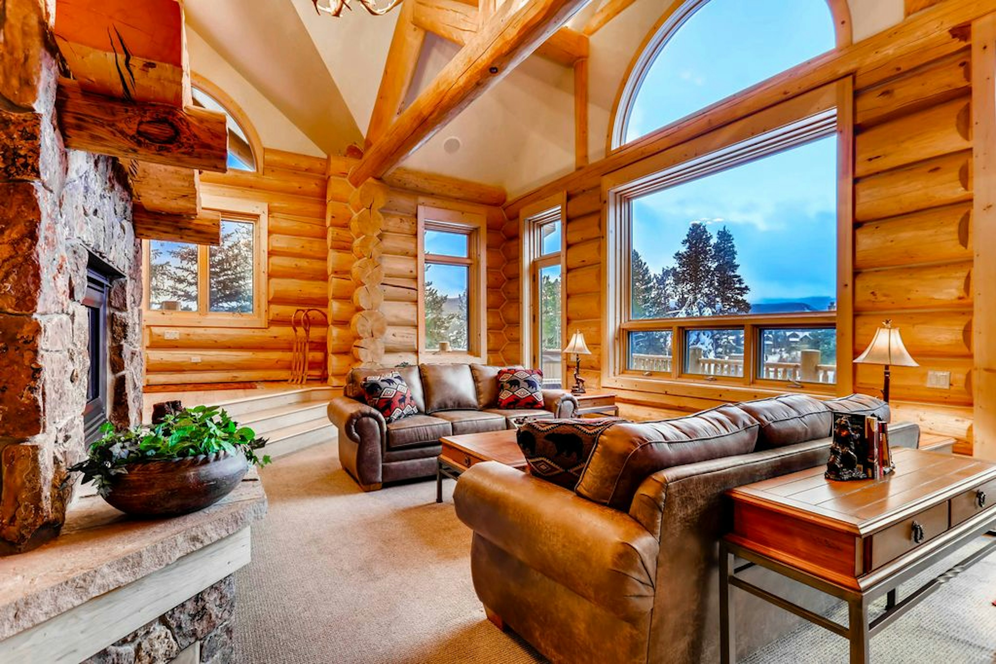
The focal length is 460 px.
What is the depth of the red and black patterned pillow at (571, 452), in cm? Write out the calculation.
Endpoints: (524, 421), (623, 421)
Actual size ≈ 35.2 cm
Size in pixels = 623 - 524 = 99 px
Distance = focal length * actual size / size in pixels = 460 * 35.2 / 99 = 163.6 cm
